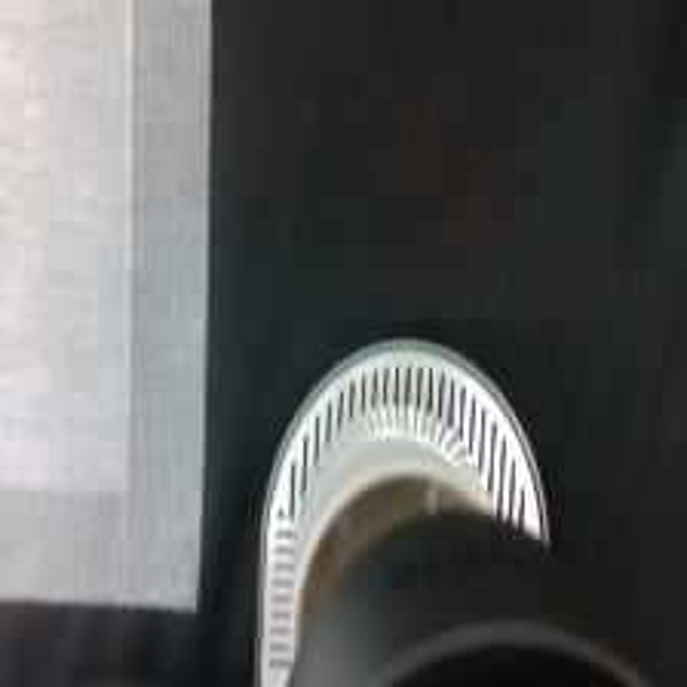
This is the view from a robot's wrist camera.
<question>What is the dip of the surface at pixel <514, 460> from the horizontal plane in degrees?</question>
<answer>~6°</answer>
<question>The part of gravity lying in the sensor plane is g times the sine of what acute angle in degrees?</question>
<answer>~4°</answer>
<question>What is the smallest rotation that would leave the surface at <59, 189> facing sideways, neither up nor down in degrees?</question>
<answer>~90°</answer>
